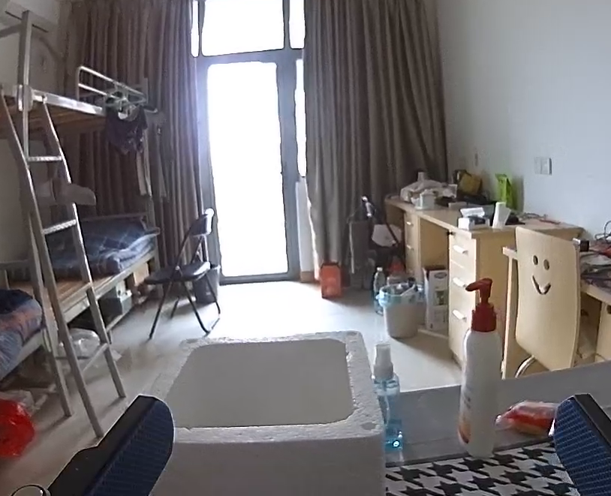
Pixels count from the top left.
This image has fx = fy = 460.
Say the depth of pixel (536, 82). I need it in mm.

2149mm

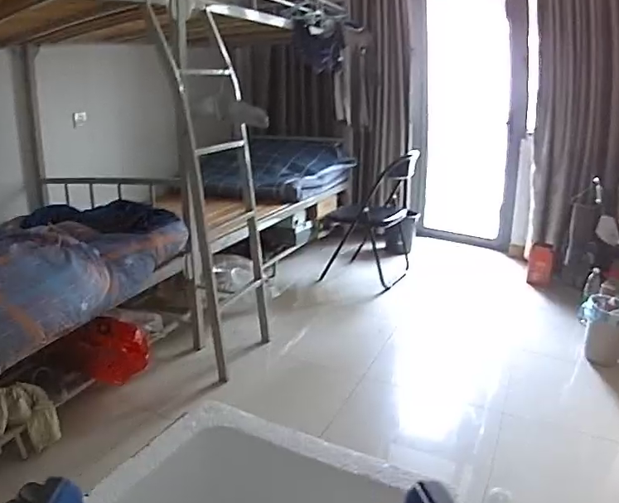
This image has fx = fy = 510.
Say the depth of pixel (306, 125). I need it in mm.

3825mm

